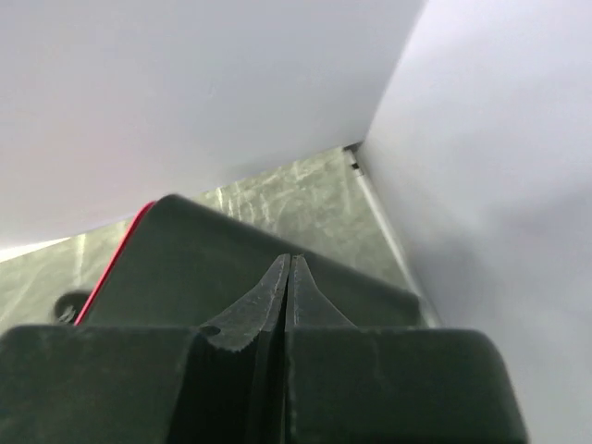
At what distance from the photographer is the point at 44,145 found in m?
0.289

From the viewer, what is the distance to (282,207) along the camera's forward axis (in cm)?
43.6

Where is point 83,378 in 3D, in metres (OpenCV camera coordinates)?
(-0.019, 0.014, 0.031)

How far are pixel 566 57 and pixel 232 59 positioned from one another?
218mm

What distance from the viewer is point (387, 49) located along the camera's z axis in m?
0.328

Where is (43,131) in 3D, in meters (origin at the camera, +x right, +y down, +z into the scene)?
(-0.199, -0.067, 0.275)

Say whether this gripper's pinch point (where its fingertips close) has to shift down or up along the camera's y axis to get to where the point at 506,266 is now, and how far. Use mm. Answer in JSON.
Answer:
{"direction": "down", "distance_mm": 21}

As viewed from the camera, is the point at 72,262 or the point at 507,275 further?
the point at 72,262

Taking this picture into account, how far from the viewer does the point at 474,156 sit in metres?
0.295

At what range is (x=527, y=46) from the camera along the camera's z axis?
0.219 meters

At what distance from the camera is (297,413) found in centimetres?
2.9

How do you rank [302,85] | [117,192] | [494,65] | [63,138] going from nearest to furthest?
[494,65], [63,138], [302,85], [117,192]

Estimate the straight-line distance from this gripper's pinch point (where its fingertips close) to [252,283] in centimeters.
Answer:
8.0

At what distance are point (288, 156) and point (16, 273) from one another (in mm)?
327

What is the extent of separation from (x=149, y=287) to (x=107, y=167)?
180mm

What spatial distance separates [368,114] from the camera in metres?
0.421

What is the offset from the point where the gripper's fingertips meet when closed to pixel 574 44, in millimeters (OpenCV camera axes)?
(152, -113, 44)

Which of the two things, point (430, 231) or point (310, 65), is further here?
point (430, 231)

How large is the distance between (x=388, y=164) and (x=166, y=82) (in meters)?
0.264

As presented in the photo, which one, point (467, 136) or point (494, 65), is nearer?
point (494, 65)

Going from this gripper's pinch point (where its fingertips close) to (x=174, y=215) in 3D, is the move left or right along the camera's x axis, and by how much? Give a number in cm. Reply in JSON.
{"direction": "left", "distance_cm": 7.8}

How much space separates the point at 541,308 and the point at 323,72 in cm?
26.9

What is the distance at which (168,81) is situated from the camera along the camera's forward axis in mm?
276

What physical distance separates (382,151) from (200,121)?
0.717 feet

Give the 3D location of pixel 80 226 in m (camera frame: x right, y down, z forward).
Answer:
(-0.252, 0.007, 0.407)

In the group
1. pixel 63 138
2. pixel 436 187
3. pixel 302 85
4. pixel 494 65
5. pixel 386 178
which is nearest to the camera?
pixel 494 65

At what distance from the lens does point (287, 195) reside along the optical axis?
44.2 cm
